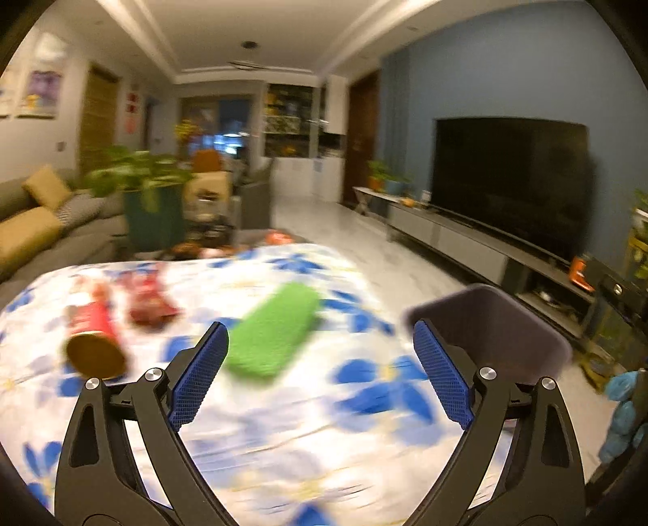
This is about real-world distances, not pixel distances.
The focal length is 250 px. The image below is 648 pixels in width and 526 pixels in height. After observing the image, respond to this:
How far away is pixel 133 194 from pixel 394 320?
1.871 feet

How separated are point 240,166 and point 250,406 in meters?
3.537

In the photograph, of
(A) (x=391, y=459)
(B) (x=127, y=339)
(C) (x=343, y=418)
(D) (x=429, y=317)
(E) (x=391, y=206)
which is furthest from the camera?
(E) (x=391, y=206)

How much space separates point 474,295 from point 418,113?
8.432 feet

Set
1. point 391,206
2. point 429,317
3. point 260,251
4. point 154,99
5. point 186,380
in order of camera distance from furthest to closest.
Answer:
1. point 154,99
2. point 391,206
3. point 260,251
4. point 429,317
5. point 186,380

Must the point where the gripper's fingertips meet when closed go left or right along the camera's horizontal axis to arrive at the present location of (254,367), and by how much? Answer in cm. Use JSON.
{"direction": "left", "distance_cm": 5.5}

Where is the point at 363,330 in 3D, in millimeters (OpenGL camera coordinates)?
(45, -78, -256)

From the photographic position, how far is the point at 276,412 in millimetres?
161

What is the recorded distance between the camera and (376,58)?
8.552 ft

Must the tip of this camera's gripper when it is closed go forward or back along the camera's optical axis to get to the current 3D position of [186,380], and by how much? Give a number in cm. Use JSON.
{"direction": "back", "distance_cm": 6.3}

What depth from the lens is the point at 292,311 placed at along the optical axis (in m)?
0.241

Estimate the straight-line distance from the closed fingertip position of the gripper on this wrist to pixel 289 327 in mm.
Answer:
104

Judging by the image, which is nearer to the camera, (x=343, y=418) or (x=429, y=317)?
(x=343, y=418)

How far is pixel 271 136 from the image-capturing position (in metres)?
4.325

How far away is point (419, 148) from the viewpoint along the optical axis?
2.306 m

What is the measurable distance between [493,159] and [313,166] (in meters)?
3.778

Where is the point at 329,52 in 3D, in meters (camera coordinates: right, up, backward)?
(0.135, 3.253, -2.882)

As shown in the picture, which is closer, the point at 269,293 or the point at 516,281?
the point at 269,293

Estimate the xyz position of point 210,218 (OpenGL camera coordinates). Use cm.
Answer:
(-43.1, 15.6, -88.6)

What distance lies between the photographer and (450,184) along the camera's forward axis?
5.917 ft

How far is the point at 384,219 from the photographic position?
9.866 feet

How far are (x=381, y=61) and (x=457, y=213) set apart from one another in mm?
2568

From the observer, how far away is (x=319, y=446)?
136 millimetres

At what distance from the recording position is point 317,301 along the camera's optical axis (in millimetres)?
260

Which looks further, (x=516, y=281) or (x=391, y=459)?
(x=516, y=281)

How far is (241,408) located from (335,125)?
4.576 meters

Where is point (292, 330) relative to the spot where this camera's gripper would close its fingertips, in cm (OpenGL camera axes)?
(-2.7, -3.2, -9.4)
